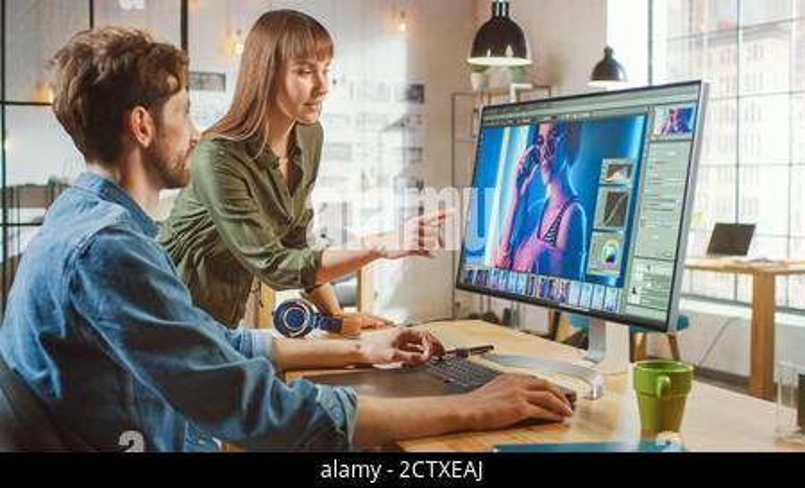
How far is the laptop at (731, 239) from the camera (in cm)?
443.4
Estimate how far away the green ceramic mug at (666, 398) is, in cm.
101.3
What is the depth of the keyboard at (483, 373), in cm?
127.6
